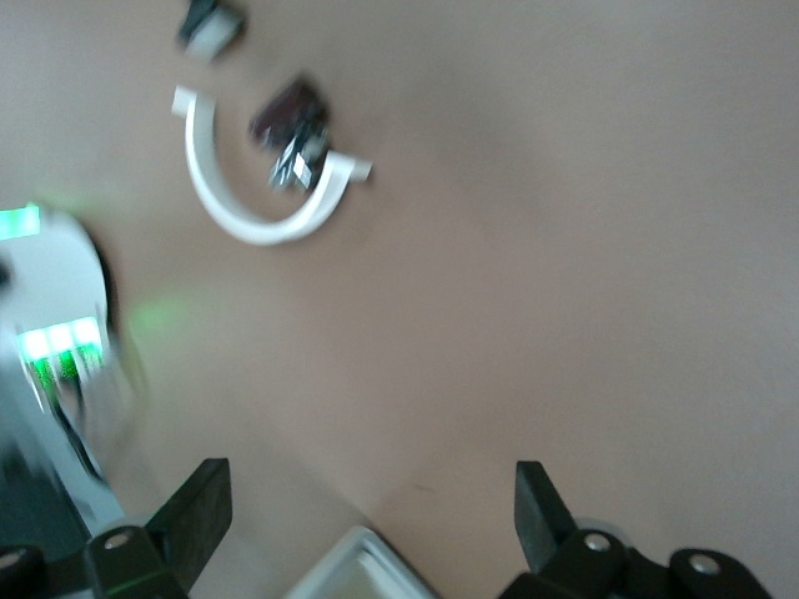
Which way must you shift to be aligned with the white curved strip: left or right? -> left
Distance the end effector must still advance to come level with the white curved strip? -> 20.1 cm
